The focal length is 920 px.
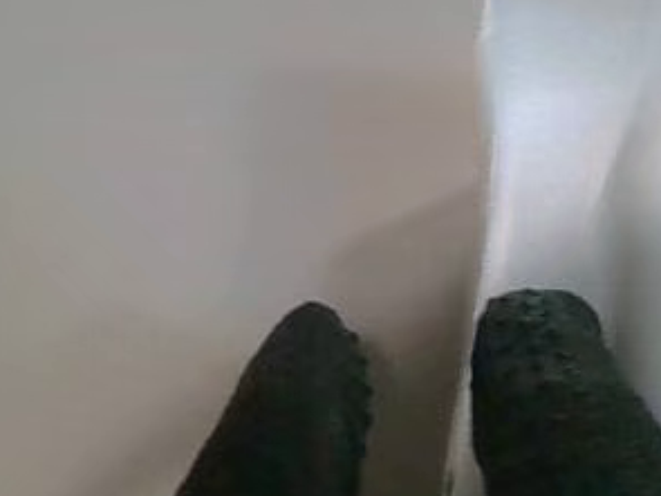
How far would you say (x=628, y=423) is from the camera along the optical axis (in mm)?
72

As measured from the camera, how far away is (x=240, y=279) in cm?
12.9

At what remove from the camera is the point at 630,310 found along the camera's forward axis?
0.114m

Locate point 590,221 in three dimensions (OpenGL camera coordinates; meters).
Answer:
(0.035, 0.003, -0.125)

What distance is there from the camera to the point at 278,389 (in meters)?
0.078

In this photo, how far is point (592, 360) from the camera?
3.26 inches

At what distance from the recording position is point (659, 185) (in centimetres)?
12.8

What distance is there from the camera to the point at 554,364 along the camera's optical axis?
81mm

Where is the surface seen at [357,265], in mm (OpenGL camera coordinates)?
(4, -3, -128)

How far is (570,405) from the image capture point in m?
0.074

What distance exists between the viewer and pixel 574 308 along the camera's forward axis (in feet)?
0.308

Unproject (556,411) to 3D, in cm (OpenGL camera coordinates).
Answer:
(1.8, -1.3, -7.4)
